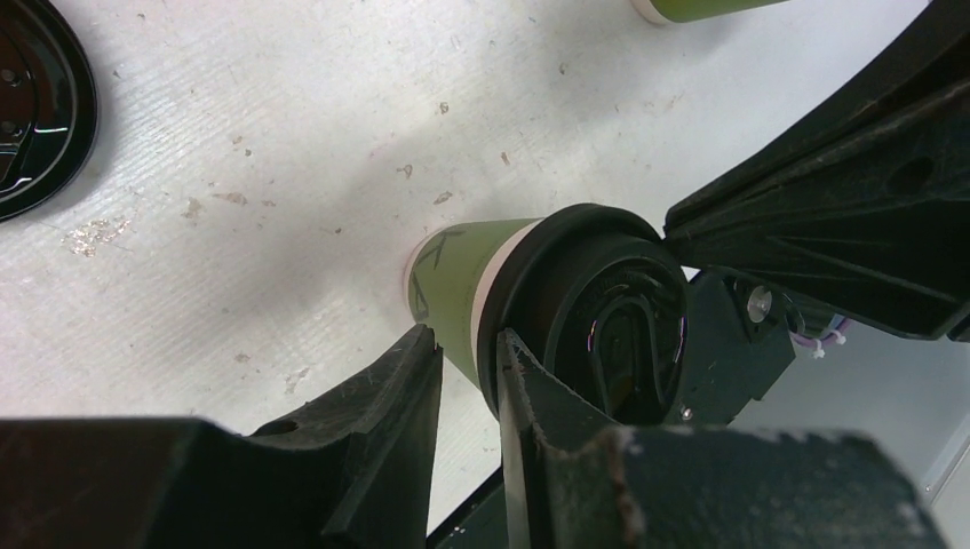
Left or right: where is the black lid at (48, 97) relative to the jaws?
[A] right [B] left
B
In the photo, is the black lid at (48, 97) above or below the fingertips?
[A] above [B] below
A
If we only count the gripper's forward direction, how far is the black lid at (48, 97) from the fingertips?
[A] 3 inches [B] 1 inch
A
